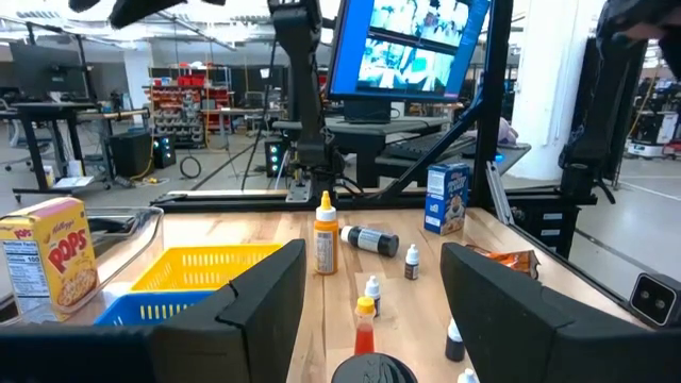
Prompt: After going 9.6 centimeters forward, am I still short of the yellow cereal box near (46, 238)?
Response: Yes

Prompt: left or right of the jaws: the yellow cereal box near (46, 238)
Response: left

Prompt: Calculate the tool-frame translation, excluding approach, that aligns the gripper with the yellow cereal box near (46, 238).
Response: Left by 29.9 centimeters, then down by 9.7 centimeters

